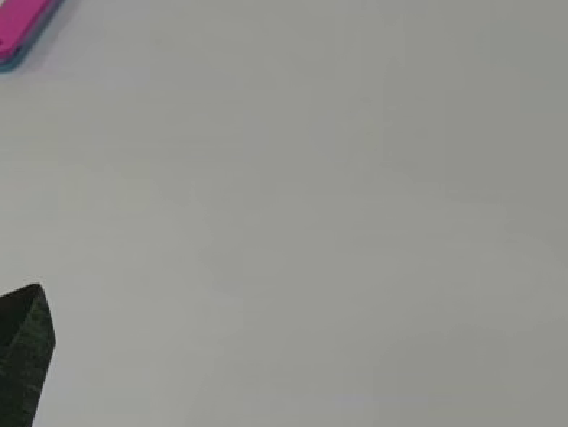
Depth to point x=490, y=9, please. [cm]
Depth: 53.2cm.
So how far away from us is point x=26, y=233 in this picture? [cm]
That's 36.3cm.
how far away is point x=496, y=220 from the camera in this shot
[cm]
37.2cm from the camera.
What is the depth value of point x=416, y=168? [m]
Approximately 0.401m.
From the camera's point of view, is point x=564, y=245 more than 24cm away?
yes
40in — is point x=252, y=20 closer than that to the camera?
yes
